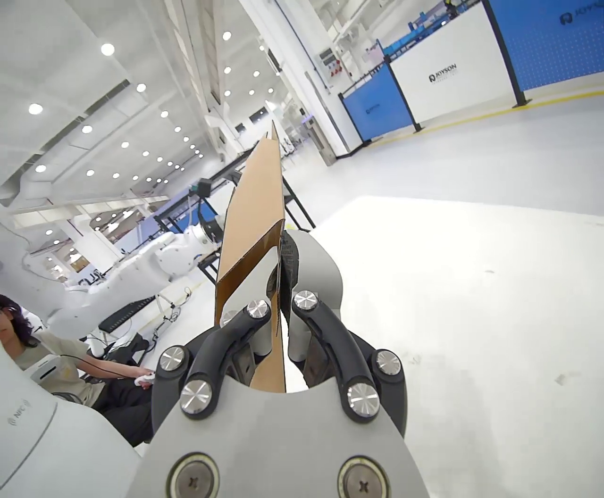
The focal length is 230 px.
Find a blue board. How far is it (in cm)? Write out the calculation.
Pixel: (376, 108)
Edge pixels: (365, 83), (387, 132)
Apparent span = √((387 - 365)² + (132 - 83)²) = 54 px
Real span ≈ 86.7 cm
Distance from the camera = focal length · real span / apparent span = 230 · 86.7 / 54 = 369.3 cm
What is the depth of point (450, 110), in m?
2.861
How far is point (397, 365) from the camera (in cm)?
6.9
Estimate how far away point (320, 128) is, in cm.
438.7
